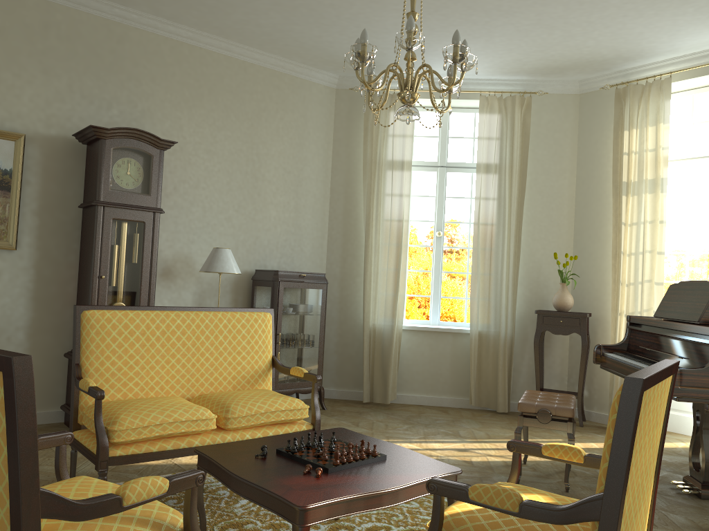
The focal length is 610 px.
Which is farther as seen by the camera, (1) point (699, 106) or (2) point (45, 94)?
(1) point (699, 106)

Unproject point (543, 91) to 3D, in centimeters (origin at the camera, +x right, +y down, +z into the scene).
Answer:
(207, -191, 672)

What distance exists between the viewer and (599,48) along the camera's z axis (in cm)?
570

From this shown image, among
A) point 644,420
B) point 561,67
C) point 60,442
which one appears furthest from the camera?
point 561,67

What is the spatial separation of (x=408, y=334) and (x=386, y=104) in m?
2.55

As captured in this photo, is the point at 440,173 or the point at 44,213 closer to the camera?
the point at 44,213

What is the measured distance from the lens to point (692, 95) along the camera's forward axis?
6098mm

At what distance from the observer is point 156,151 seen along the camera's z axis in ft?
16.9

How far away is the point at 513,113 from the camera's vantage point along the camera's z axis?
658 cm

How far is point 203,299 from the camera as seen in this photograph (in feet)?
19.6

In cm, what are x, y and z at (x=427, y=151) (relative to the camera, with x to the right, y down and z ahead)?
(85, -134, 715)

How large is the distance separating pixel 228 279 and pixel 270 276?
0.49 m

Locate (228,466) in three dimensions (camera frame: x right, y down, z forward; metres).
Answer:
(-0.53, 0.85, 2.59)

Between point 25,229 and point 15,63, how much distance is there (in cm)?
133

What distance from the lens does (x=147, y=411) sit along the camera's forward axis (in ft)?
10.5

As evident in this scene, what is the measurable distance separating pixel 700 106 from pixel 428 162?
9.14 feet

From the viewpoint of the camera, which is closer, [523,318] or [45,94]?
[45,94]

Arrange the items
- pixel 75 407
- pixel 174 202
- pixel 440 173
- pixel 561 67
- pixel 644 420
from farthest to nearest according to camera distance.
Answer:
pixel 440 173 > pixel 561 67 > pixel 174 202 > pixel 75 407 > pixel 644 420

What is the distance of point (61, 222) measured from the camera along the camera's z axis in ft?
16.9

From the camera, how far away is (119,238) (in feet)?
16.3

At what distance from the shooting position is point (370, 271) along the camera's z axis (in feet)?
21.9

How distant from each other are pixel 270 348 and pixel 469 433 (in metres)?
2.29

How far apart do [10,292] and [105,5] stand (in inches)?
101
